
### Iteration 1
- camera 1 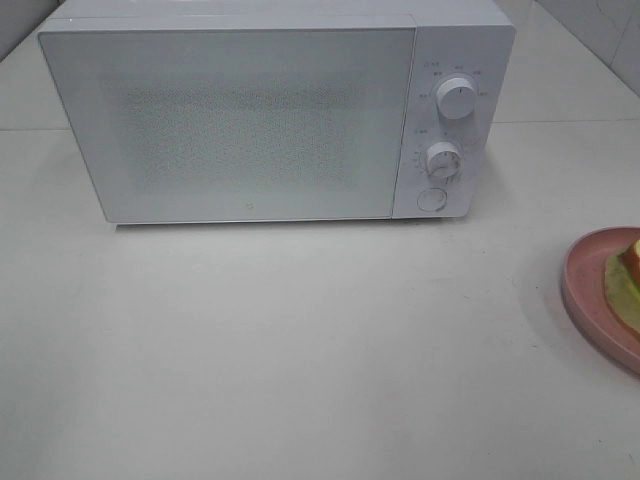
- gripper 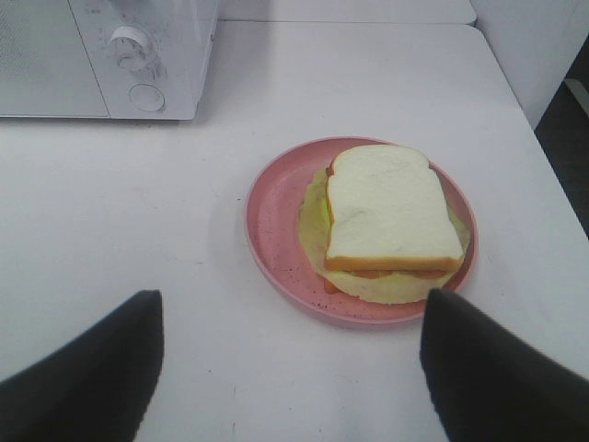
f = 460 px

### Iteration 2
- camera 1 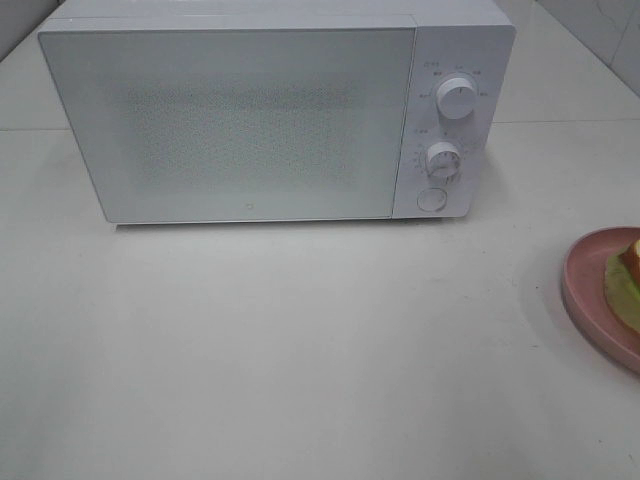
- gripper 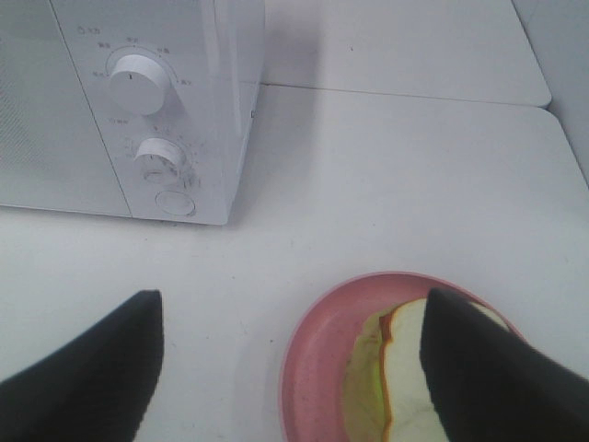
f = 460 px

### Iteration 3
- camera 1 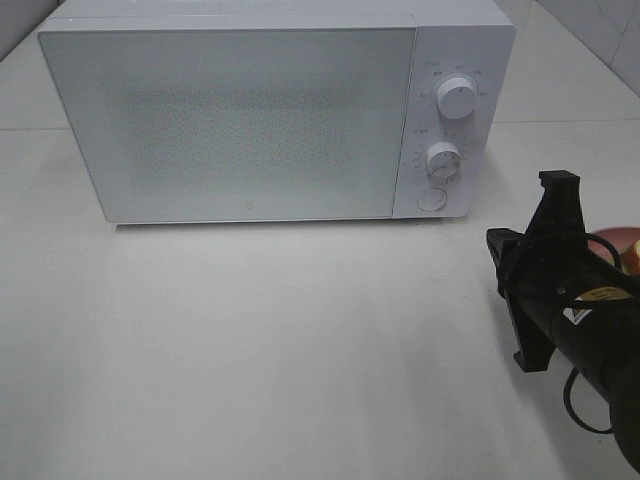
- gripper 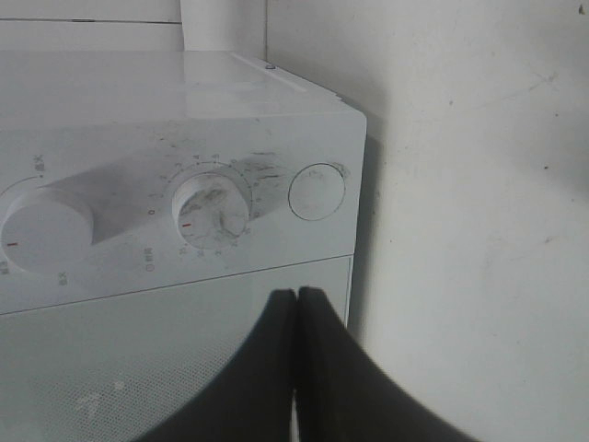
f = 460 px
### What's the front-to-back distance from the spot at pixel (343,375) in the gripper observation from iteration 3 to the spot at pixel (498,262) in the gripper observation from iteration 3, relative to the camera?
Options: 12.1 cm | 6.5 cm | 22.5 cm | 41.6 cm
12.1 cm

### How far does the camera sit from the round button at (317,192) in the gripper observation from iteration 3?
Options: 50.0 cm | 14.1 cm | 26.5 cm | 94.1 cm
26.5 cm

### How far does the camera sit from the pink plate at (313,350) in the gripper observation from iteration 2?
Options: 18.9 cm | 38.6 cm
38.6 cm

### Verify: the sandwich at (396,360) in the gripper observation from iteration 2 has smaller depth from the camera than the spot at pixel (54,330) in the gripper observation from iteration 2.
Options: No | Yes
Yes

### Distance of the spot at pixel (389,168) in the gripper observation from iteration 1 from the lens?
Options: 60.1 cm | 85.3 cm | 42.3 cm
42.3 cm

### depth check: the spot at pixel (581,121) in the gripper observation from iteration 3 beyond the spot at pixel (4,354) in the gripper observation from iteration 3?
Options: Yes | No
No

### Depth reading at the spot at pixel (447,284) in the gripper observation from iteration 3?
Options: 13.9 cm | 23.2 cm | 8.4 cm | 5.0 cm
23.2 cm

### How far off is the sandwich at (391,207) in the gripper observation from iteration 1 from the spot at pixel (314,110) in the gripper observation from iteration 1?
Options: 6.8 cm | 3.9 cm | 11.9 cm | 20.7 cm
20.7 cm

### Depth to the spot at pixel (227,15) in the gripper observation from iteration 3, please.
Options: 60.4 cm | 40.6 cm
60.4 cm

